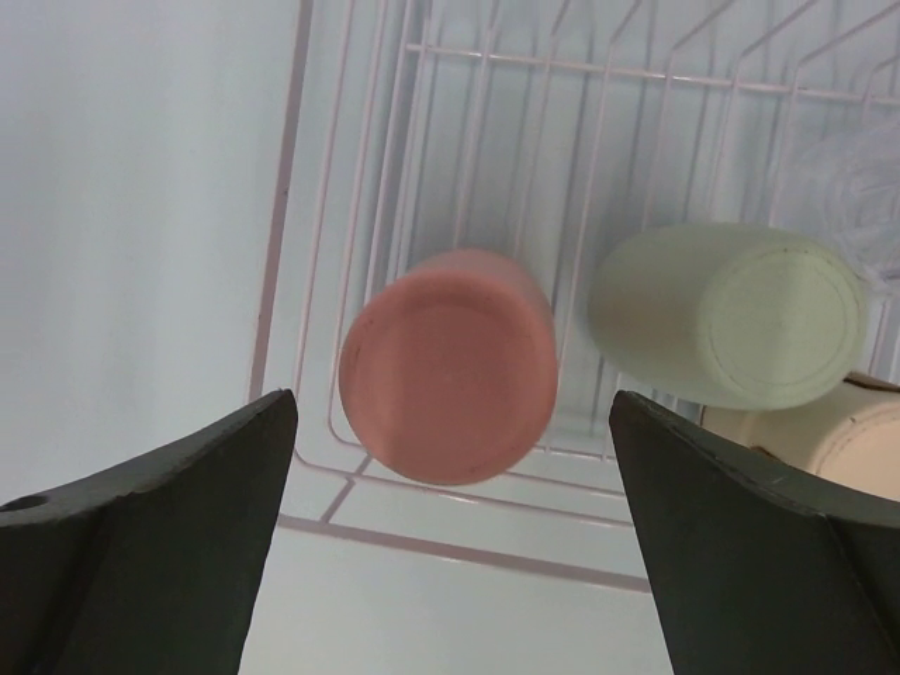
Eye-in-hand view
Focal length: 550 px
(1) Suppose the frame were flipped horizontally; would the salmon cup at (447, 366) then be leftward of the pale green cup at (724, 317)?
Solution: No
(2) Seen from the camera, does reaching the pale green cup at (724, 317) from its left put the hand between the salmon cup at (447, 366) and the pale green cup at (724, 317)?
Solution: Yes
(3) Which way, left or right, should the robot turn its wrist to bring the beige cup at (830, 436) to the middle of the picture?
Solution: Right
